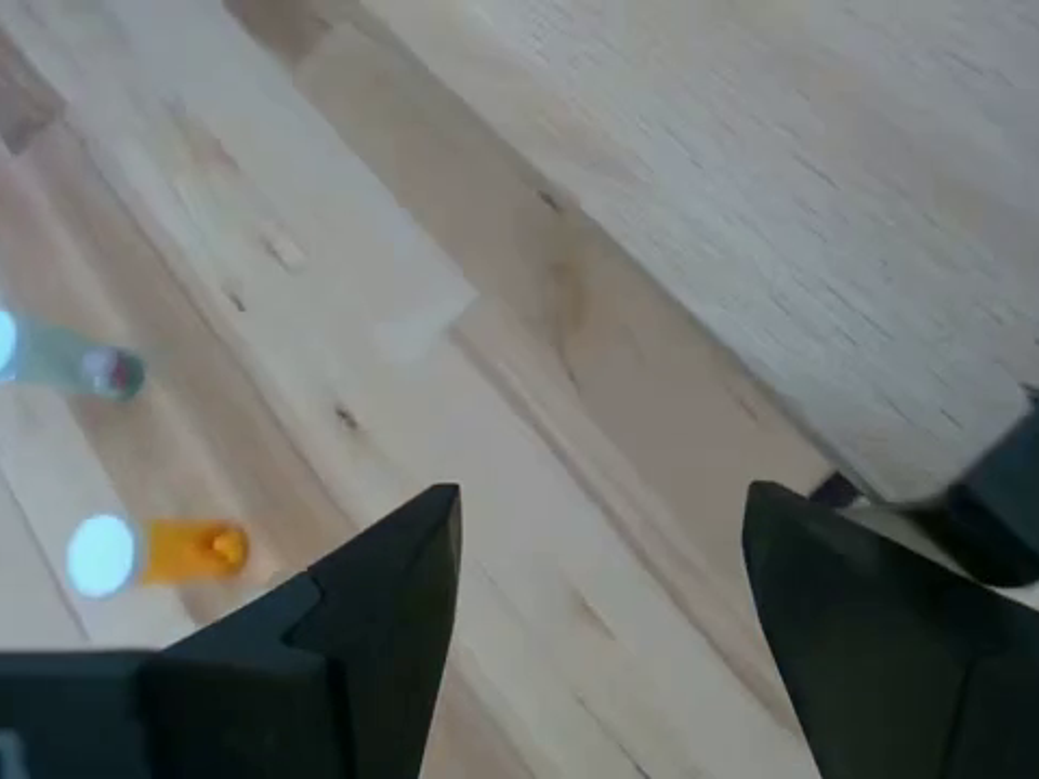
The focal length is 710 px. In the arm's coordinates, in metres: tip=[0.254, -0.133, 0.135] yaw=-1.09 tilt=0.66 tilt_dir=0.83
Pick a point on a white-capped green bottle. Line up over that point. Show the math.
White-capped green bottle: at (16, 347)
Spot straight below the gripper: (682, 556)
Gap right in the picture: about -0.229 m
Gap up in the picture: about 0.072 m
Picture right, in the arm's axes = (cos(yaw), sin(yaw)) = (cos(-1.09), sin(-1.09)) = (0.462, -0.887)
Picture up, in the arm's axes = (-sin(yaw), cos(yaw)) = (0.887, 0.462)
Move = gap right * picture right + gap up * picture up = -0.229 * (0.462, -0.887) + 0.072 * (0.887, 0.462) = (-0.042, 0.236) m
Target = tip + move = (0.254, -0.133) + (-0.042, 0.236) = (0.212, 0.103) m
Distance to move = sqrt((-0.042)^2 + 0.236^2) = 0.240 m
Already lined up (within 0.02 m)? 0.240 >= 0.02, so no
